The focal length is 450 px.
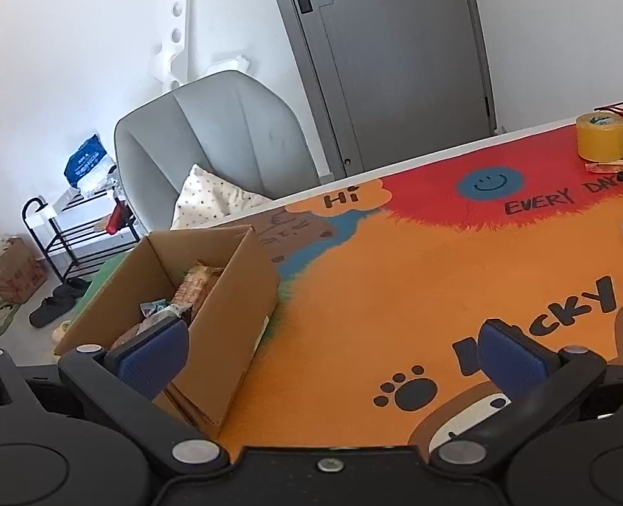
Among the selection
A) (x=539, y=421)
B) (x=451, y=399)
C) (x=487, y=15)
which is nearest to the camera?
(x=539, y=421)

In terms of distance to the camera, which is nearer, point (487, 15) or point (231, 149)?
point (231, 149)

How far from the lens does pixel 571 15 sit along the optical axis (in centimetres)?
102.8

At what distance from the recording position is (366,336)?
1.420ft

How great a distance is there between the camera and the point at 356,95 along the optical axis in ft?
6.555

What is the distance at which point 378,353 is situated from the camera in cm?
41.2

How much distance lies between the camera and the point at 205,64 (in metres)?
1.891

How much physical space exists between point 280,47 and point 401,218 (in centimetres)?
156.4

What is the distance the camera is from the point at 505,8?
4.797ft

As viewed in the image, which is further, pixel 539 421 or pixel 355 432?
pixel 355 432

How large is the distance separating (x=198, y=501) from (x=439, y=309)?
40.8 centimetres

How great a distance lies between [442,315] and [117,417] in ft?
1.284

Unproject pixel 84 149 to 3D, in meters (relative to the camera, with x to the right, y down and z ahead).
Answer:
(-1.126, -0.484, 1.997)

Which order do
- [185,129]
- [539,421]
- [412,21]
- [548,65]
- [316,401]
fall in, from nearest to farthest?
[539,421]
[316,401]
[185,129]
[548,65]
[412,21]

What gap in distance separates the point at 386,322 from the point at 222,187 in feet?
2.387

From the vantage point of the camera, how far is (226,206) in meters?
1.071

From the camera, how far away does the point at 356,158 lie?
217.6 centimetres

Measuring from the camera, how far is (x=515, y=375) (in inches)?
4.05

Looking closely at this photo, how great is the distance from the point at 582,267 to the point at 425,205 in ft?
0.773

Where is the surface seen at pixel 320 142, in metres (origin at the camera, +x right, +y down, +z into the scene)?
(0.039, -0.525, 2.122)

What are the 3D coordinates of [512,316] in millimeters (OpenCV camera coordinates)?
(185, 62, 391)

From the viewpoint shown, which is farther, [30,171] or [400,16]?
[30,171]

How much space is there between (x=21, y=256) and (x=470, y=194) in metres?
2.606
